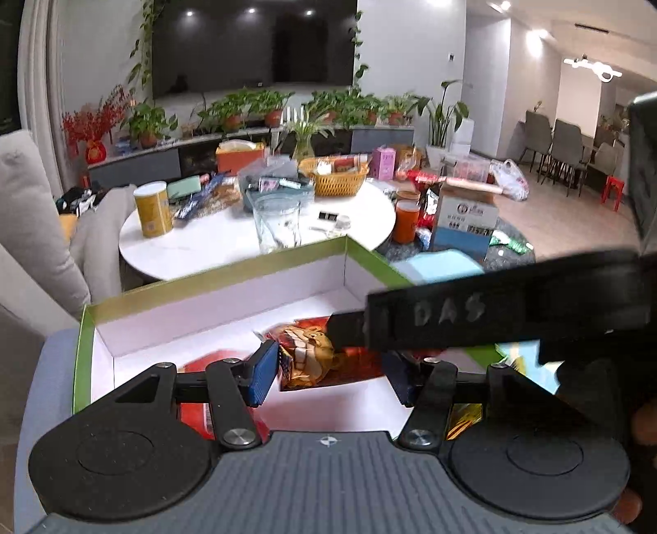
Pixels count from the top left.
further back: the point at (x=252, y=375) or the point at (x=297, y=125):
point at (x=297, y=125)
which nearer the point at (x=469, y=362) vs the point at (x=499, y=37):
point at (x=469, y=362)
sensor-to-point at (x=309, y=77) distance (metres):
2.05
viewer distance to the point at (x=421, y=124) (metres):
2.62
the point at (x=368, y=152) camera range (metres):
2.42
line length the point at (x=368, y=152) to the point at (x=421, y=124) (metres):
0.74
